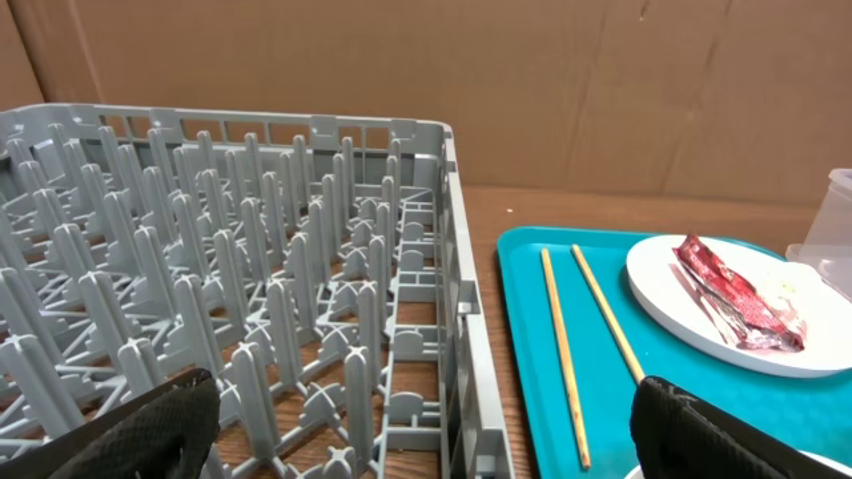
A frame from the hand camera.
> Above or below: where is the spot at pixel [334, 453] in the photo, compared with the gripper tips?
below
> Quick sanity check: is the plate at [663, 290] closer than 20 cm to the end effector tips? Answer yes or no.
no
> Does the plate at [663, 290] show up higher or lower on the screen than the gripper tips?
higher
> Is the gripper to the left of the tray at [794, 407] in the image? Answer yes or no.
yes
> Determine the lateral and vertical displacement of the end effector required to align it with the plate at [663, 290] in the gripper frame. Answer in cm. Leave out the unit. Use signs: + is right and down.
22.1, 14.7
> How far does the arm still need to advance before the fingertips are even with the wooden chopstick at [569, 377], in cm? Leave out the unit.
16.3
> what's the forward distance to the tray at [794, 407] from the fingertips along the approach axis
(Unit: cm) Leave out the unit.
14.7
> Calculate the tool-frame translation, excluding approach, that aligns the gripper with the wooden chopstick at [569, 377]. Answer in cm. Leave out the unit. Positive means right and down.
10.2, 15.1
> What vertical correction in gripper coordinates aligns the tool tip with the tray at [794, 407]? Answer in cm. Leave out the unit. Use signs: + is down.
16.5
